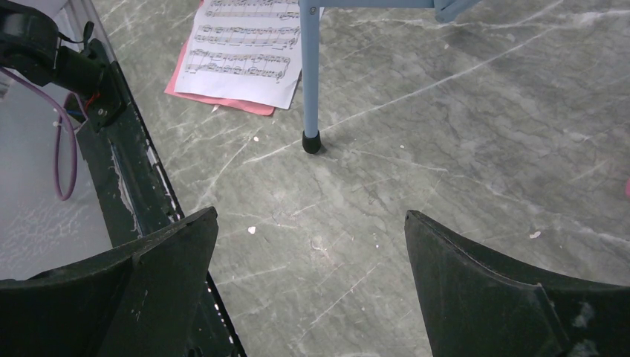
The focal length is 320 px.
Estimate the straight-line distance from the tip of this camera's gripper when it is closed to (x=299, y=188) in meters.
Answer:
0.195

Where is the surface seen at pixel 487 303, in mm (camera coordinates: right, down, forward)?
(39, 29, 74)

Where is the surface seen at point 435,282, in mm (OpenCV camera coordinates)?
(38, 35, 107)

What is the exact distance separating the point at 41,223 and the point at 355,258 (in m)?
0.549

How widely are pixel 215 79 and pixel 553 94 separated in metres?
0.376

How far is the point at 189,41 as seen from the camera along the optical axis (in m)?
0.471

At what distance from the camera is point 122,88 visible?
523 mm

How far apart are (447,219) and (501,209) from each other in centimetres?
4.2

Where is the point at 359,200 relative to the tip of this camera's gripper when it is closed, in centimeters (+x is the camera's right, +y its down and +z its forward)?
(4.4, 0.4, 16.3)

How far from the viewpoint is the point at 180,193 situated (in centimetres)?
41.6

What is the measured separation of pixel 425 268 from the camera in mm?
118

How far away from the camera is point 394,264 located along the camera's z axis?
0.284m

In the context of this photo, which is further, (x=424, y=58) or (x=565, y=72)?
(x=424, y=58)

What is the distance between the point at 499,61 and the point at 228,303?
359 mm

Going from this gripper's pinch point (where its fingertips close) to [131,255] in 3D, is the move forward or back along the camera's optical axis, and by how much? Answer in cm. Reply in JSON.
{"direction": "back", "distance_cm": 6.2}

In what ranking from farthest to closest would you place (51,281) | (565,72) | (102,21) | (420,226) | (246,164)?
(102,21) > (246,164) > (565,72) > (420,226) > (51,281)

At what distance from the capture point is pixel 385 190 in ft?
0.996

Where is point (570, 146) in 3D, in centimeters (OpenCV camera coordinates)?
(19.6, -2.4, 25.0)

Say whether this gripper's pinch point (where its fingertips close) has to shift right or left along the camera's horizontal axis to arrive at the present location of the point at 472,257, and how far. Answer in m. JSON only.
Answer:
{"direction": "right", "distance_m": 0.047}

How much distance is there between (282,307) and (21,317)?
287 millimetres

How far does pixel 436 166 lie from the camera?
0.290m

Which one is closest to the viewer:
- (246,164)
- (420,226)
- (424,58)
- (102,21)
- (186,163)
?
(420,226)

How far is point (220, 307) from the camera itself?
351mm

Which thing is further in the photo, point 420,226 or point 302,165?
point 302,165

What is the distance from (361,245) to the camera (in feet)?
0.986

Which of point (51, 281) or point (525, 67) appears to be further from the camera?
point (525, 67)

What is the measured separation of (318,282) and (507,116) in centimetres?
22.6
